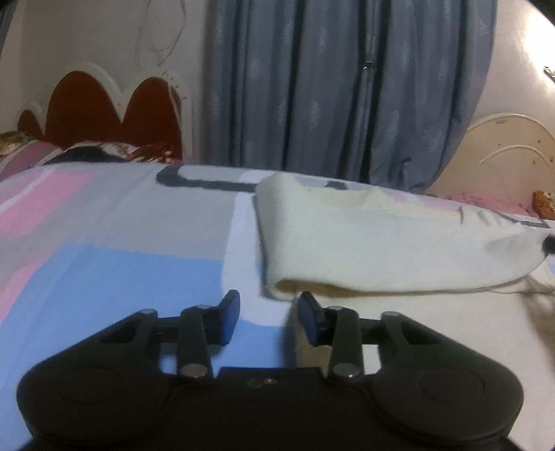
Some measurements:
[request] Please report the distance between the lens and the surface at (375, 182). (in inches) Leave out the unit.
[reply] 45.1
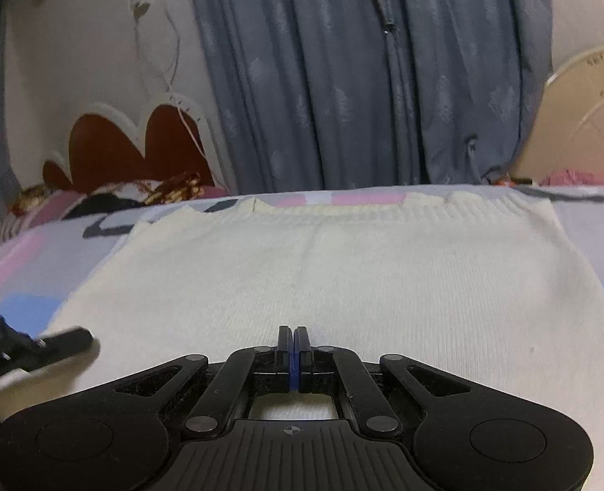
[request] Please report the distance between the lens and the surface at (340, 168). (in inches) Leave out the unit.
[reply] 45.3
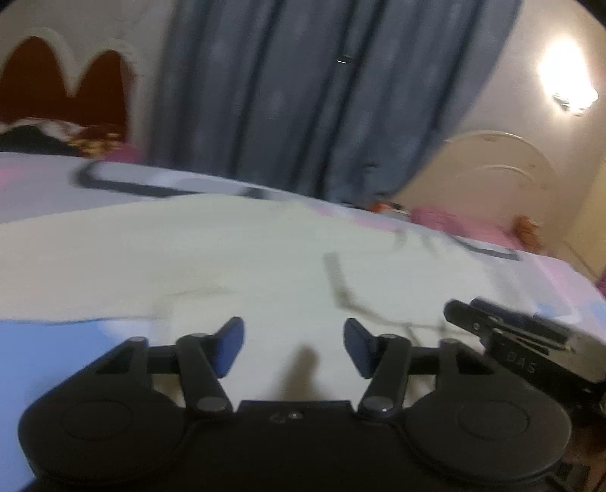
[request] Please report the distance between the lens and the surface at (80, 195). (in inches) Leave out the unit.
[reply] 8.5
